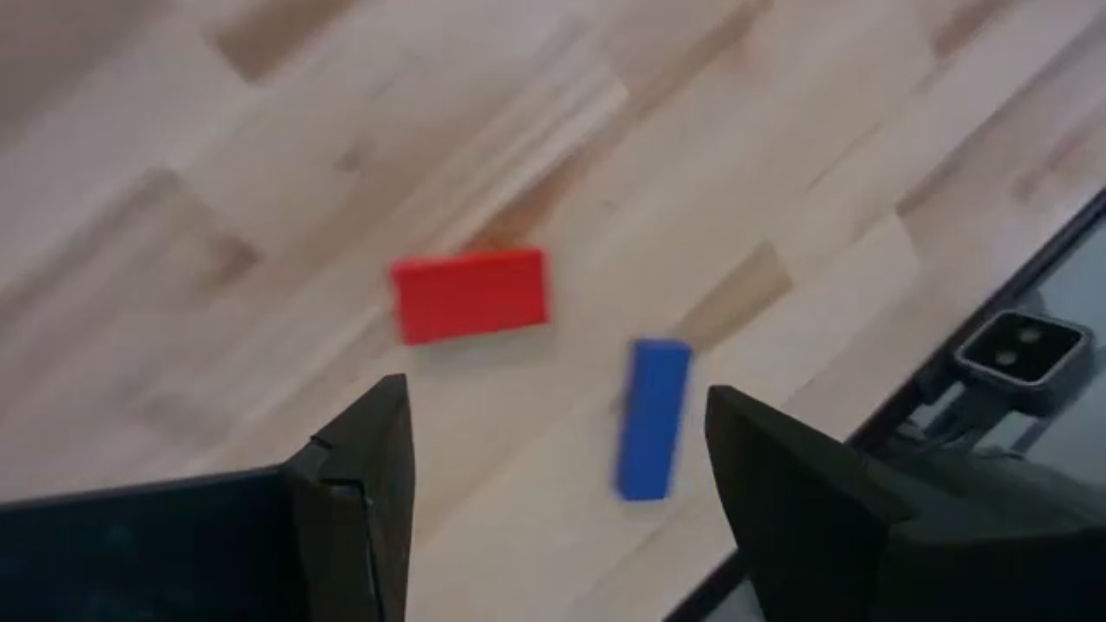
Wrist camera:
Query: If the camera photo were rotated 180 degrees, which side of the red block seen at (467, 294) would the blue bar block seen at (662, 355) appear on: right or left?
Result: Left
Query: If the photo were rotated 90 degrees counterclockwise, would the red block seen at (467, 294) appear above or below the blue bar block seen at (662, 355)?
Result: Below
